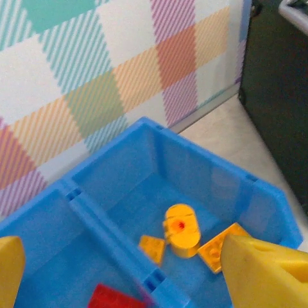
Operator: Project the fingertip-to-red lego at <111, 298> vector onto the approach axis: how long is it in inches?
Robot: 4.9 in
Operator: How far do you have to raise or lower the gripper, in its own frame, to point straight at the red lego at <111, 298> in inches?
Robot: down: 8.3 in
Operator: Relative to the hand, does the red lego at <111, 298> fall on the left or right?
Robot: left
